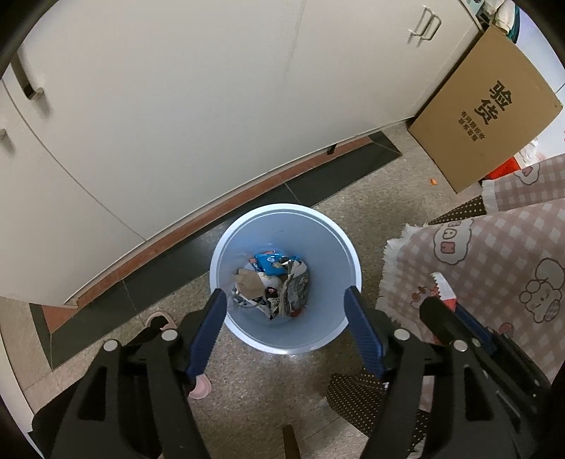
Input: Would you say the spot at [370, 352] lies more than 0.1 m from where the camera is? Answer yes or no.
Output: no
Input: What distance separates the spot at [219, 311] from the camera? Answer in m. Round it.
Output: 0.10 m
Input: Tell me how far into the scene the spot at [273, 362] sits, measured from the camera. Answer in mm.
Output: 510 mm
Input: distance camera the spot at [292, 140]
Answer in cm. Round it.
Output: 52 cm
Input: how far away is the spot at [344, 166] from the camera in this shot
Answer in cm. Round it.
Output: 75 cm
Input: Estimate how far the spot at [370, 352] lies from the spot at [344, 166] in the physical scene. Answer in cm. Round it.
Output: 77 cm
